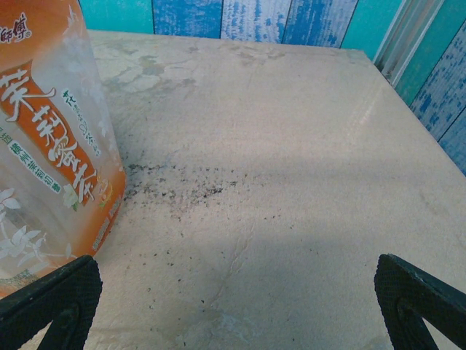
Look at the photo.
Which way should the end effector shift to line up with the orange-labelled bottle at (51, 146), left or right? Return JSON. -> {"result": "left"}
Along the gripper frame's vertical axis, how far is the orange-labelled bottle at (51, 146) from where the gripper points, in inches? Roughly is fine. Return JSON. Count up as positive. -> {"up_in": 1}
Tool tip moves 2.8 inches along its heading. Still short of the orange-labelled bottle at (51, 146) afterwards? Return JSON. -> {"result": false}
